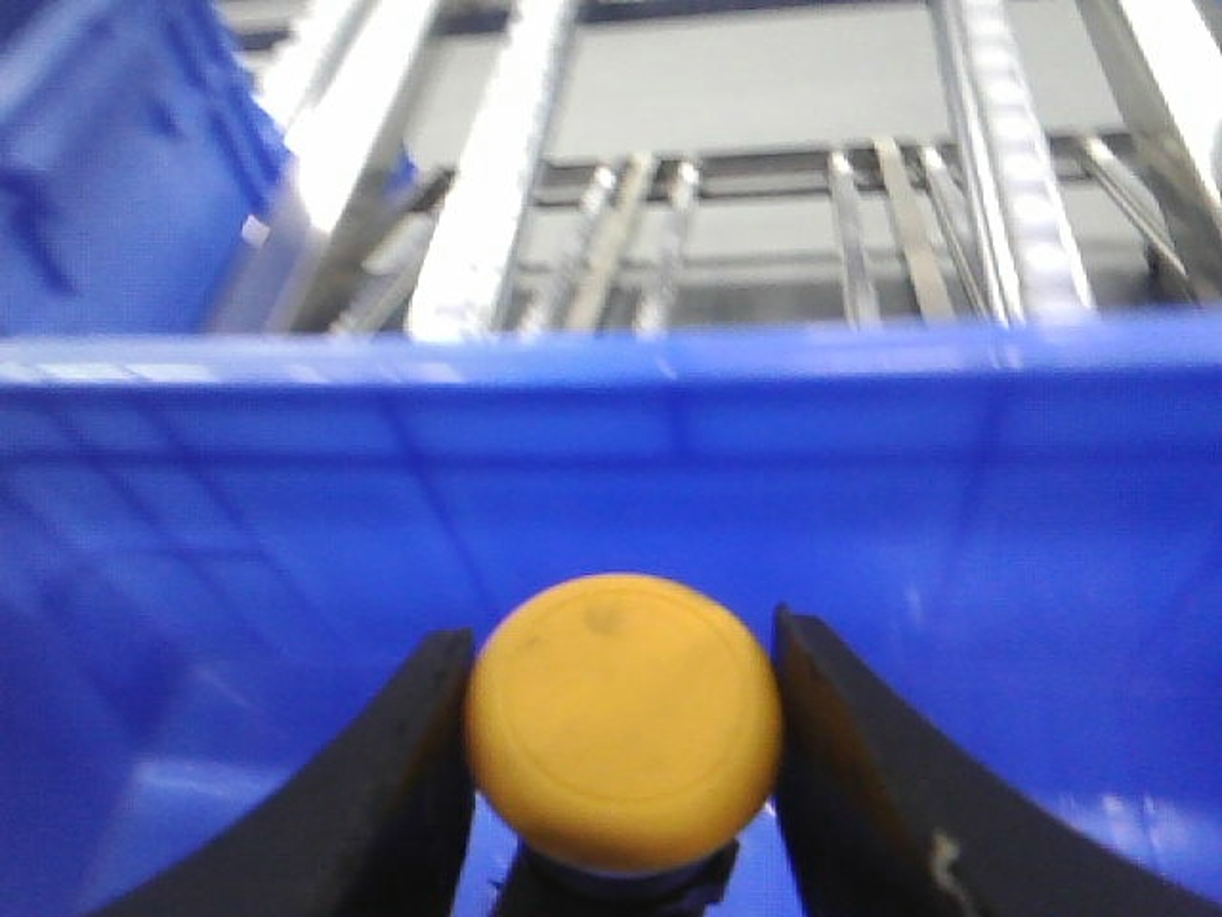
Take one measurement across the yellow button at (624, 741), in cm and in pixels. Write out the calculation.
Real size ~ 3.1 cm
Endpoints: (624, 575), (624, 874)
Size in the image = 874 - 575 = 299 px
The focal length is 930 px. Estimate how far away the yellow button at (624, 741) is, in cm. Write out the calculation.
Distance = focal length * real size / size in the image = 930 * 3.1 / 299 = 9.6 cm
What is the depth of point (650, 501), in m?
0.244
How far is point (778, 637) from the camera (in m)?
0.108
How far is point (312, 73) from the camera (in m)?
0.638
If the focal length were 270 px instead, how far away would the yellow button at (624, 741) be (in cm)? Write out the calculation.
Distance = focal length * real size / size in the image = 270 * 3.1 / 299 = 2.8 cm
